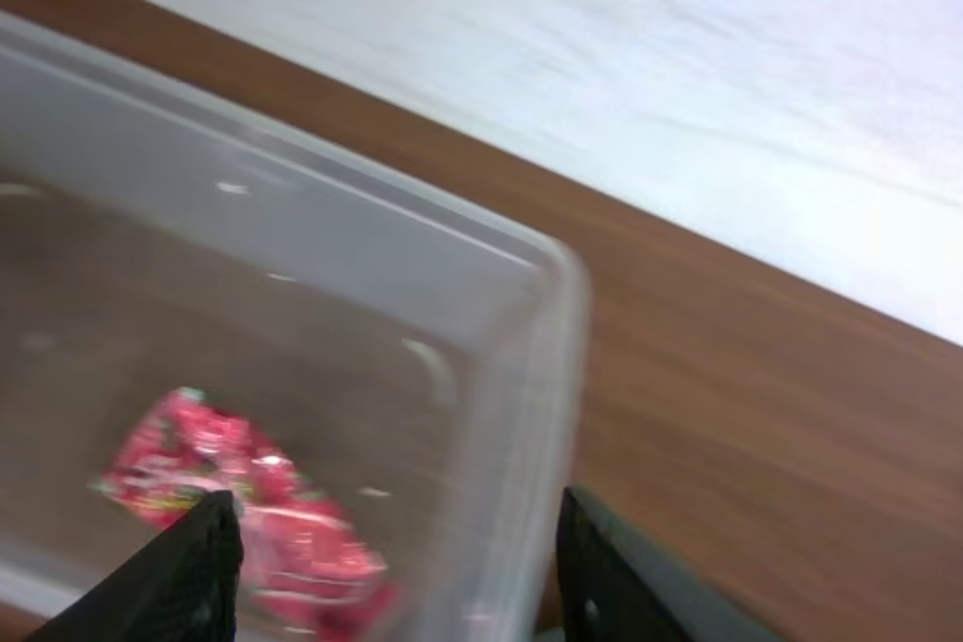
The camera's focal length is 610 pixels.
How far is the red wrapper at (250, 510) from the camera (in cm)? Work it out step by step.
Real size ≈ 13.9 cm
Edge pixels: (135, 428), (383, 606)
Size in pixels = √((383 - 135)² + (606 - 428)²) = 305 px
Depth = focal length · real size / size in pixels = 610 · 13.9 / 305 = 27.8 cm
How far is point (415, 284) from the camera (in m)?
0.305
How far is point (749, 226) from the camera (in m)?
0.403
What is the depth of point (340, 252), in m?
0.306
